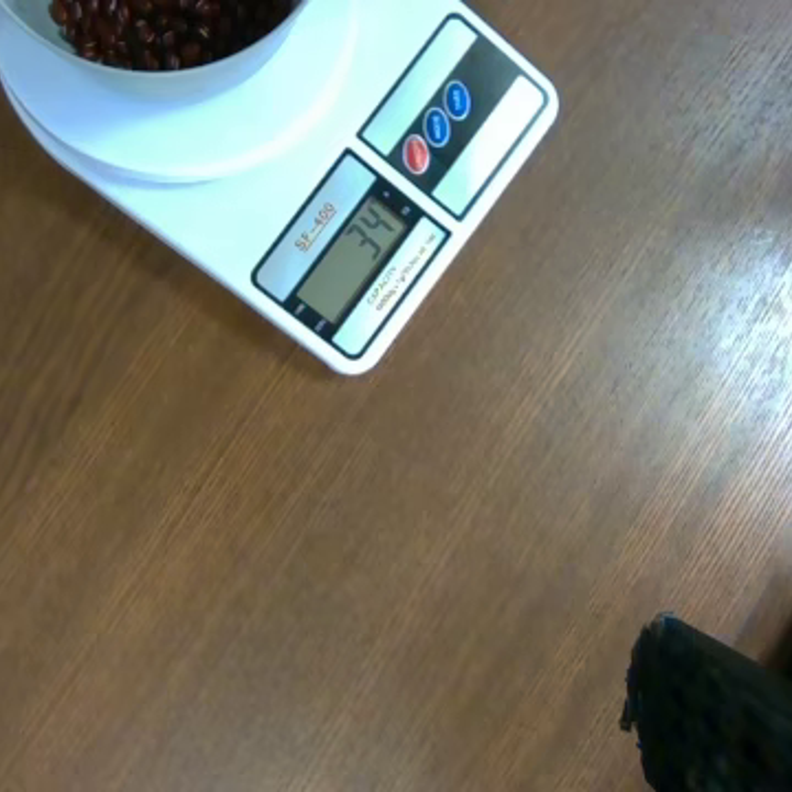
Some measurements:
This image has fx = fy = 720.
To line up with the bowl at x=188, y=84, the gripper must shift left.
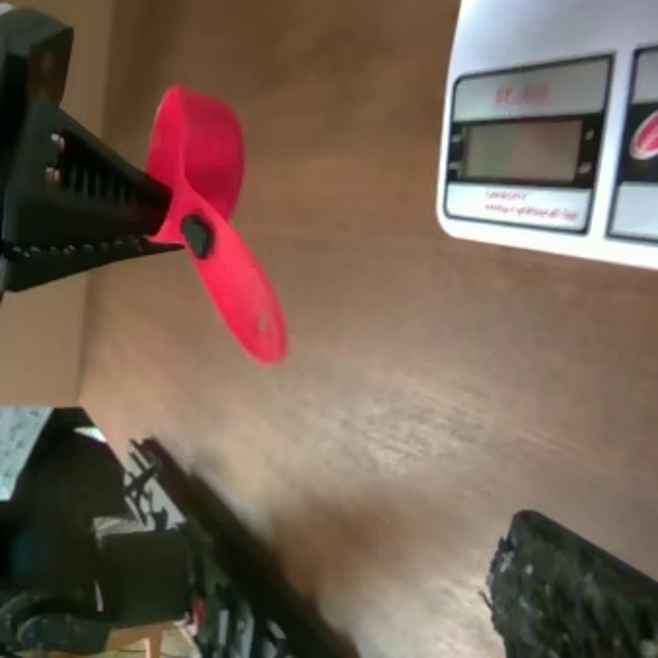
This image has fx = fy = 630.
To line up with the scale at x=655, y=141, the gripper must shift right.
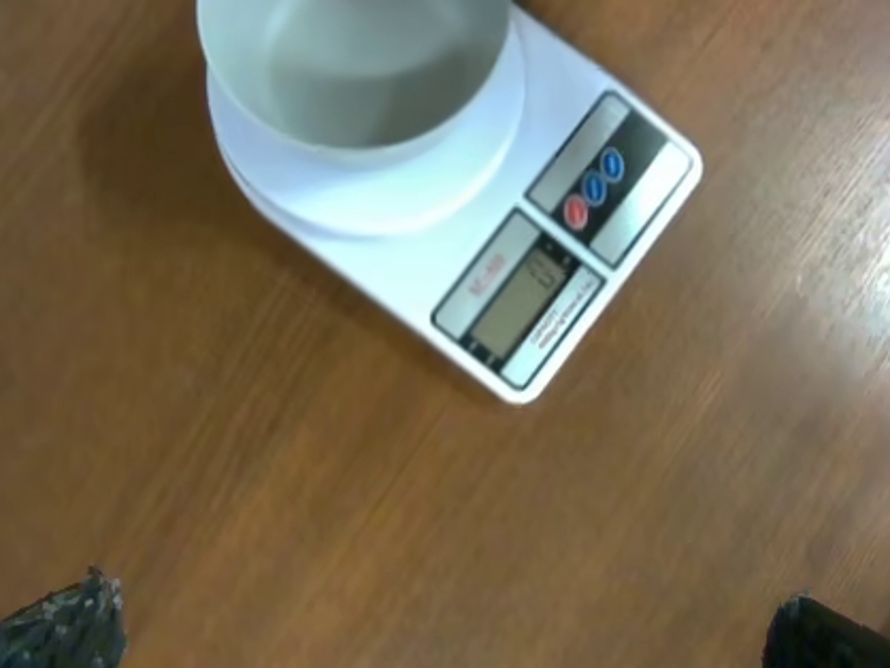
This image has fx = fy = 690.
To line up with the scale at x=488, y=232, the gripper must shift right.
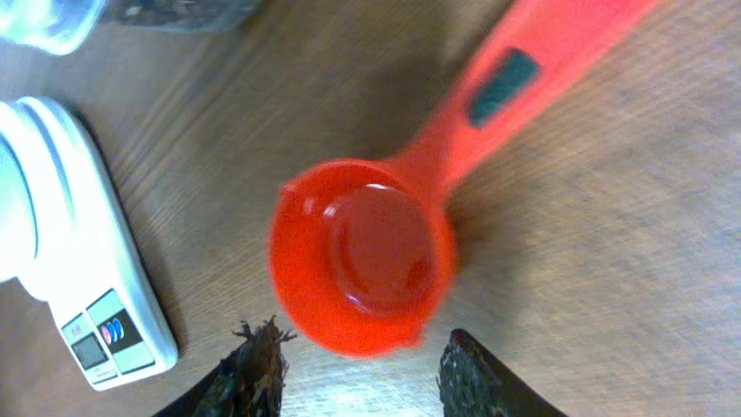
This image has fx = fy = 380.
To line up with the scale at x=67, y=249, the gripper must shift left.
